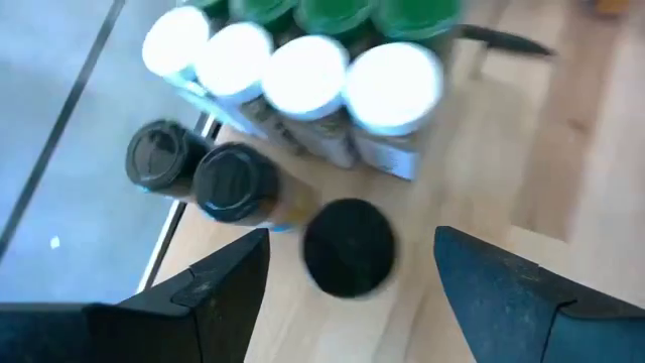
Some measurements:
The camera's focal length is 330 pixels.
**Question:** To slide the white-capped jar seen at (395, 74) horizontally in the image until it touches the black cap seen at (236, 174), which way does the white-capped jar seen at (395, 74) move, left or right? Format: JSON
**Answer:** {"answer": "left"}

**Question:** If grasping right here misses the black-lidded jar seen at (166, 147), was the gripper too far to the left or right in the camera view? Format: JSON
**Answer:** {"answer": "right"}

**Question:** Which direction, left or right, is a sideways-moving arm going if it passes over the white-capped jar seen at (395, 74) before the black cap seen at (236, 174)? Format: JSON
**Answer:** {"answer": "left"}

